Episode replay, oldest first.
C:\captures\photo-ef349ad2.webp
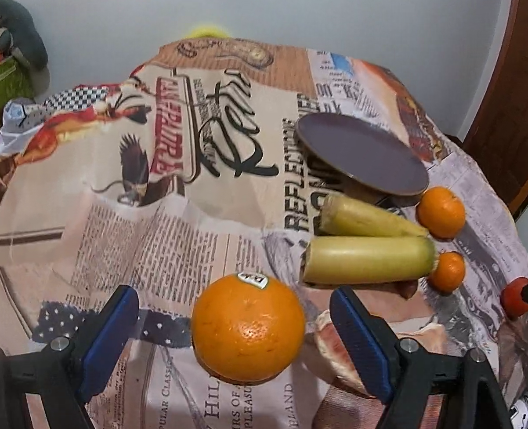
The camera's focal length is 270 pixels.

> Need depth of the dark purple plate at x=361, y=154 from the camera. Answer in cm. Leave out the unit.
34.8
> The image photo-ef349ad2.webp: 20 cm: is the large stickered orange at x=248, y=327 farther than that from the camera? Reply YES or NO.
NO
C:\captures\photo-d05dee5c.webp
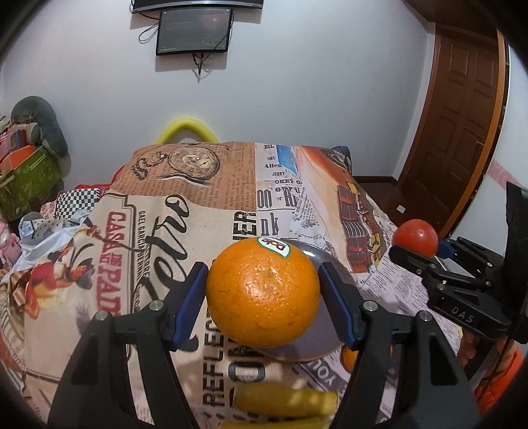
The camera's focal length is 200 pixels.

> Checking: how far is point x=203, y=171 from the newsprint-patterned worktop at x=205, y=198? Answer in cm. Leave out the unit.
9.1
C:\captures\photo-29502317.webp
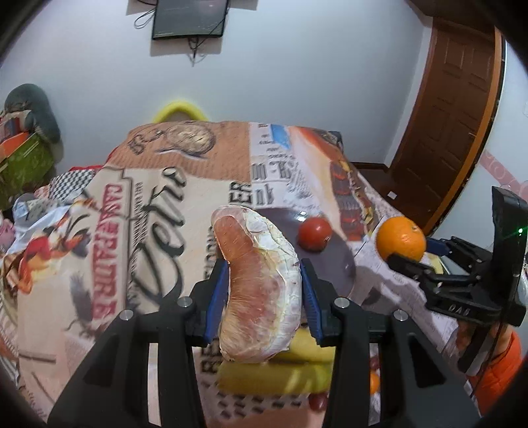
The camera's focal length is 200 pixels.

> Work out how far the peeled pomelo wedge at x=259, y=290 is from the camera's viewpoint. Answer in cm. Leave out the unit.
10.6
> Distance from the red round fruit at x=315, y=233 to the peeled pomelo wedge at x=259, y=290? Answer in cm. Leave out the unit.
18.4
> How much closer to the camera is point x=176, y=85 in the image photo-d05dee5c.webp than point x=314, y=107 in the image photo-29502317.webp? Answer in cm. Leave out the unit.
40.5
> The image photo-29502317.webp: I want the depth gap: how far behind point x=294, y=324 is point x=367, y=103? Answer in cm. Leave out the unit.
130.5
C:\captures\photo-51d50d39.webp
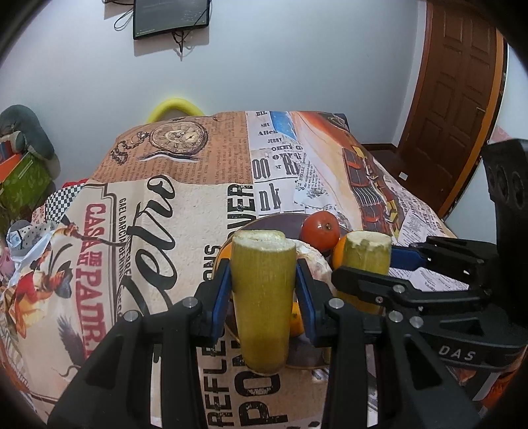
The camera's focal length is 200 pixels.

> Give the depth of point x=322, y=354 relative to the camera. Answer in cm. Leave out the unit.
14.3
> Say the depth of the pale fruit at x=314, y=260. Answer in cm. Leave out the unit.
20.8
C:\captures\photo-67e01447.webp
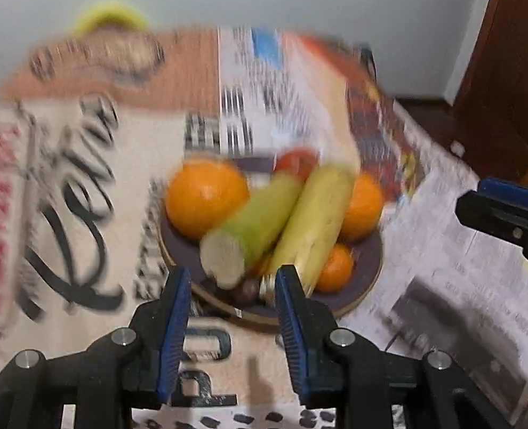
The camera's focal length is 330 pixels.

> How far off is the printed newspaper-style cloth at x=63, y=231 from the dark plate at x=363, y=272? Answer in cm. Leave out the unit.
25.0
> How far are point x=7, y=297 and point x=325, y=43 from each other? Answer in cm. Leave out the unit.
64.1
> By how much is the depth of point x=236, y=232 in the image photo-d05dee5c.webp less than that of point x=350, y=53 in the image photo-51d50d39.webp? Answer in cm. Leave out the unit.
67.4
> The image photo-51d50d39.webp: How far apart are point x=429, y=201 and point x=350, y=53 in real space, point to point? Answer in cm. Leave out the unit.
134.3
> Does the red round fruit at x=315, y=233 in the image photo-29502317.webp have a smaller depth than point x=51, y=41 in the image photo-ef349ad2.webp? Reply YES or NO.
YES
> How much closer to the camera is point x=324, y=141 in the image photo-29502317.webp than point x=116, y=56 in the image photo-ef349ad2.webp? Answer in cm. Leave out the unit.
48.1
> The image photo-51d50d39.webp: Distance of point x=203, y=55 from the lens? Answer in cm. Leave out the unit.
82.3
